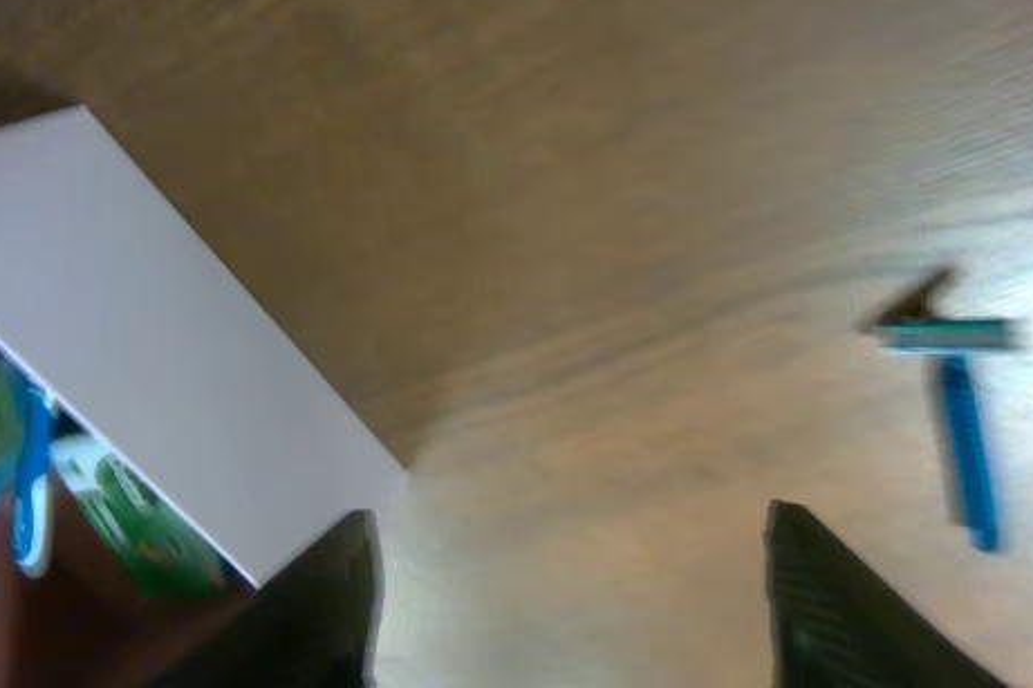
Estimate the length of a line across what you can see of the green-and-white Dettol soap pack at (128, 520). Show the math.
Actual size ≈ 9.0 cm
Opposite edges: (52, 444), (201, 593)
Apparent size = √((201 - 52)² + (593 - 444)²) = 211 px
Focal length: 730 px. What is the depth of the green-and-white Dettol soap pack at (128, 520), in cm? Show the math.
Distance = focal length × actual size / apparent size = 730 × 9.0 / 211 = 31.1 cm
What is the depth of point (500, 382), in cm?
29.2
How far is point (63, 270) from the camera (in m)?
0.215
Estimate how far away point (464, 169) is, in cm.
25.6
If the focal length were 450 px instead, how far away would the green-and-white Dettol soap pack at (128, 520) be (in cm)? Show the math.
Distance = focal length × actual size / apparent size = 450 × 9.0 / 211 = 19.2 cm
